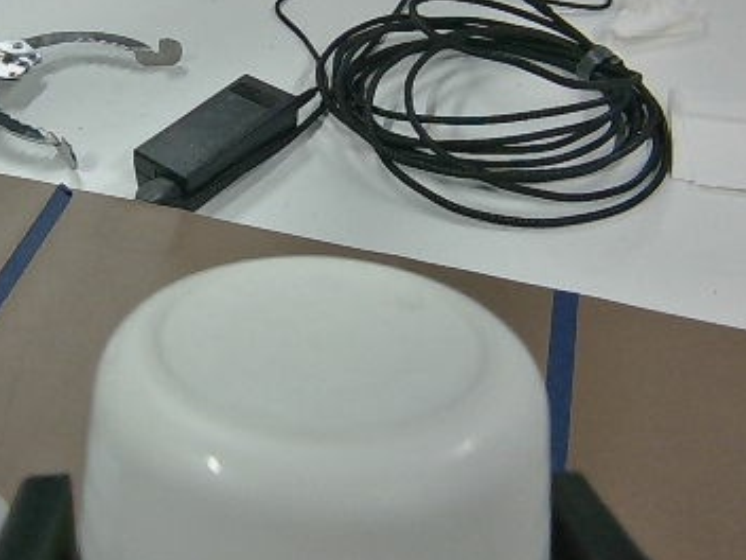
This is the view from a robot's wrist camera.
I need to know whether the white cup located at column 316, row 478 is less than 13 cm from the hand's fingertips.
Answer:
Yes
